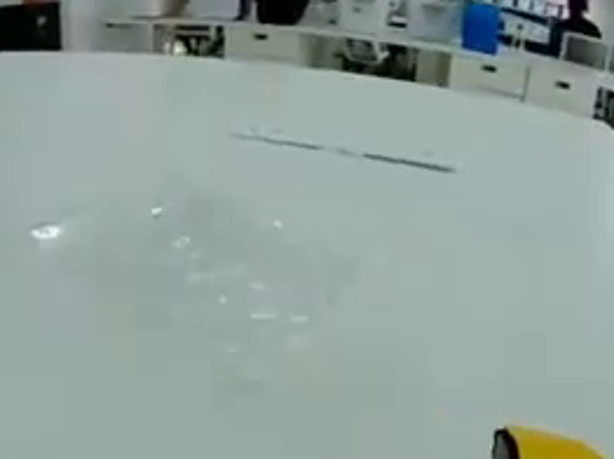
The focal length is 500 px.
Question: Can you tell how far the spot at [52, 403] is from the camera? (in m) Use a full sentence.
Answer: The camera sees the spot at [52, 403] at a depth of 0.221 m.

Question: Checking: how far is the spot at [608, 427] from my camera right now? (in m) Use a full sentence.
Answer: The camera sees the spot at [608, 427] at a depth of 0.246 m.

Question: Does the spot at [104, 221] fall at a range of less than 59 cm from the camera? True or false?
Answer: true

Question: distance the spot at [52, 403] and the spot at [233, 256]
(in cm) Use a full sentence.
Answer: Measured in 3D, the distance from the spot at [52, 403] to the spot at [233, 256] is 18.7 cm.

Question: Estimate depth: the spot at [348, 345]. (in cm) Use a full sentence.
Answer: Along the camera's viewing axis, the spot at [348, 345] is 30.2 cm out.

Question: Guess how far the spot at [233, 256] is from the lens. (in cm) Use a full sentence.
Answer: The distance from the camera to the spot at [233, 256] is 37.9 cm.

